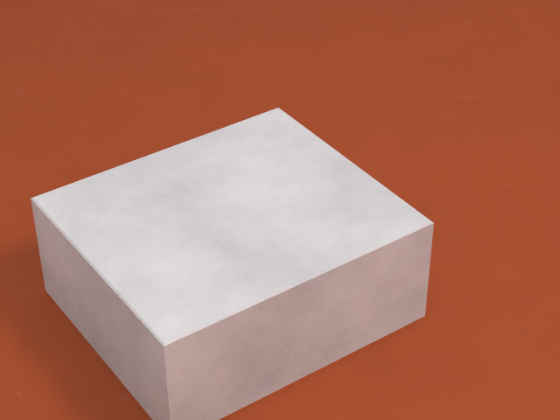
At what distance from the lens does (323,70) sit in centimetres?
71.1

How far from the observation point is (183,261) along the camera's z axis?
1.552 ft

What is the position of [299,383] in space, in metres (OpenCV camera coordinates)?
(0.008, 0.074, 0.493)

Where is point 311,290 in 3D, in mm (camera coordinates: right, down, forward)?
(13, 33, 468)

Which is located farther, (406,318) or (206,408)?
(406,318)

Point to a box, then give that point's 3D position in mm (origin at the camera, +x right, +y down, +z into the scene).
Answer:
[231, 264], at (-20, 22, 471)

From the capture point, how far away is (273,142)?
1.789 feet

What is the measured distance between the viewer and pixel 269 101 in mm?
681

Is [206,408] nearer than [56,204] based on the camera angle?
Yes

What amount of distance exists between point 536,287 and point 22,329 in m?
0.24

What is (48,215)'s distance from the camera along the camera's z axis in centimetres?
49.9

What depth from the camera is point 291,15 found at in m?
0.77

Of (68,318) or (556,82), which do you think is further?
(556,82)

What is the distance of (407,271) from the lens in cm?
50.1

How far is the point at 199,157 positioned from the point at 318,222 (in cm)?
7.4

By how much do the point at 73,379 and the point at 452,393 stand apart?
0.16m

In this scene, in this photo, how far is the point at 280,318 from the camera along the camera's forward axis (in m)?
0.47

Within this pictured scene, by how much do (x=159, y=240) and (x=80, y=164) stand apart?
0.16 metres
